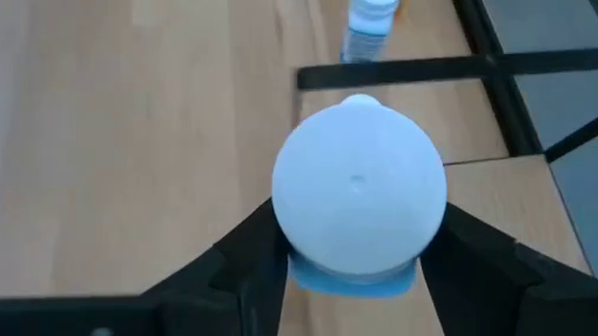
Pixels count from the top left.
Would pixel (x=505, y=252) be more than 30 mm from the camera in this shot? Write 1 for yes and 0 for no. 1
Depth of pixel (x=91, y=163) from the viewer? 321 mm.
camera to pixel (x=187, y=190) longer than camera to pixel (x=304, y=72)? Write 1 for yes and 0 for no. 1
Please verify whether the lens is less than 55 mm from pixel (x=321, y=249). Write 1 for yes and 0 for no. 0
What's the distance to pixel (x=428, y=66) from the camera position? 149 mm.
